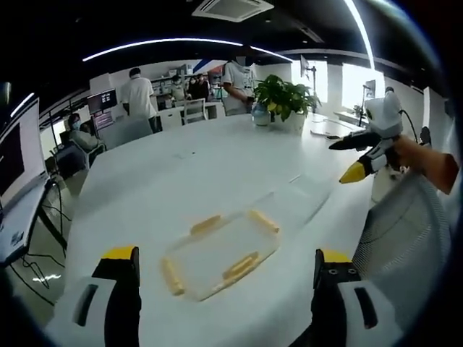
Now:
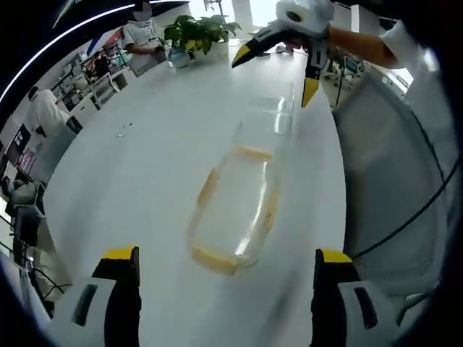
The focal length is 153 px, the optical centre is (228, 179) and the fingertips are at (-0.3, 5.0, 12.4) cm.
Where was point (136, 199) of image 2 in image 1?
[157, 205]
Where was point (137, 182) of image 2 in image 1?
[167, 195]
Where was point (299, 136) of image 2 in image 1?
[318, 225]
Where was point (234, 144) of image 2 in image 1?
[251, 207]
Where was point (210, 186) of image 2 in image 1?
[210, 227]
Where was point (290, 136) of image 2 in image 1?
[308, 222]
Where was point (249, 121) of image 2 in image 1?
[281, 196]
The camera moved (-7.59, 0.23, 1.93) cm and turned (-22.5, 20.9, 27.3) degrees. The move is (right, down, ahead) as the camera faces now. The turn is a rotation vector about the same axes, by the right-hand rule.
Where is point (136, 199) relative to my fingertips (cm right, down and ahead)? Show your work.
Same point in image 1: (157, 205)
Lens distortion: too large to triangulate
Estimated depth ≈ 25.1 cm
Right of the camera ≈ -17.6 cm
Down from the camera ≈ 3.9 cm
Offset = (right, down, depth) - fingertips = (-17.6, 3.9, 25.1) - (-0.3, 5.0, 12.4) = (-17.3, -1.1, 12.7) cm
Between the fingers? no
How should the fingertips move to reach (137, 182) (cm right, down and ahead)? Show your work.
Same point in image 1: (167, 195)
Lens distortion: too large to triangulate
Estimated depth ≈ 27.3 cm
Right of the camera ≈ -18.8 cm
Down from the camera ≈ 0.7 cm
Offset = (right, down, depth) - fingertips = (-18.8, 0.7, 27.3) - (-0.3, 5.0, 12.4) = (-18.5, -4.3, 14.9) cm
Between the fingers? no
